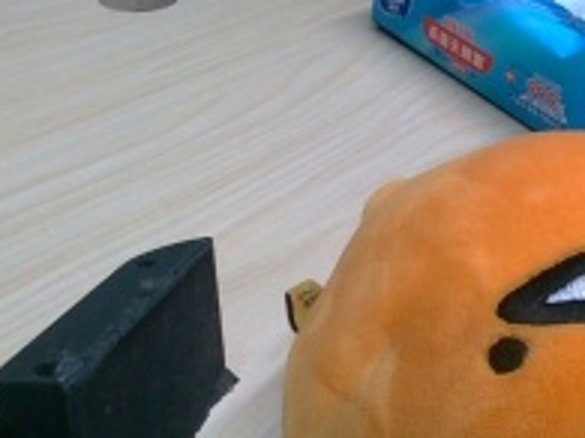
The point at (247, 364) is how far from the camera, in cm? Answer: About 21.5 centimetres
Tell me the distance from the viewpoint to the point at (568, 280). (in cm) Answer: About 8.7 centimetres
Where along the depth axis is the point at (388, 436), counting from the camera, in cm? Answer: About 8.6 centimetres
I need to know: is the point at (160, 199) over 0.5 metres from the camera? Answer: No
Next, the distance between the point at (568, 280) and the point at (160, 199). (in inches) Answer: About 8.7 inches
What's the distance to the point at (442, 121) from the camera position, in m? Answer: About 0.334 metres
